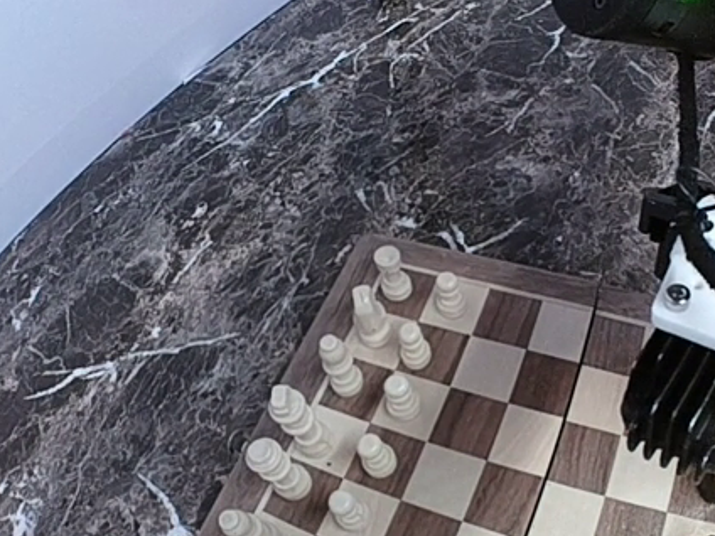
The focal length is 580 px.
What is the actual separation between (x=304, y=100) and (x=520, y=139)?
19.7cm

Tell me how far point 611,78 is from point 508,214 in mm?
180

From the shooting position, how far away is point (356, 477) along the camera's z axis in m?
0.26

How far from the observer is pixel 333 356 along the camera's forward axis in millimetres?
261

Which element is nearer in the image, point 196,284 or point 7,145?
point 196,284

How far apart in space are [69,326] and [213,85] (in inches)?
11.31

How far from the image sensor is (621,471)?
231mm

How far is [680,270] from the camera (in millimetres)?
139

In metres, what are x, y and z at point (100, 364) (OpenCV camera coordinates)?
(-0.176, 0.066, 0.366)

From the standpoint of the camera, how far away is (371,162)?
1.404 feet

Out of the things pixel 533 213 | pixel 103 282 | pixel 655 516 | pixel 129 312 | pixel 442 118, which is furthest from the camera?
pixel 442 118

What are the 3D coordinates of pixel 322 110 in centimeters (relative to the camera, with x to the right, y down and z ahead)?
(-3.0, -13.4, 48.2)

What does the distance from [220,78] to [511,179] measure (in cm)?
33.1

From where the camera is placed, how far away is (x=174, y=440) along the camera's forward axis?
320mm

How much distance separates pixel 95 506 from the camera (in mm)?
302

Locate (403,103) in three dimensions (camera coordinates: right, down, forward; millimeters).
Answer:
(38, -135, 464)

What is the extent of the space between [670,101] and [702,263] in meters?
0.34

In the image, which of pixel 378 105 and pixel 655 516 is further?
pixel 378 105

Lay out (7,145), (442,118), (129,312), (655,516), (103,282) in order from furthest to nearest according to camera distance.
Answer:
(7,145)
(442,118)
(103,282)
(129,312)
(655,516)

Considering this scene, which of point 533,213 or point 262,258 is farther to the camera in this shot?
point 262,258

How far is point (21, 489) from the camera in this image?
1.042 ft

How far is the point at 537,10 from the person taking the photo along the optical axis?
0.52 metres

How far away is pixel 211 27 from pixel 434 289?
462 mm
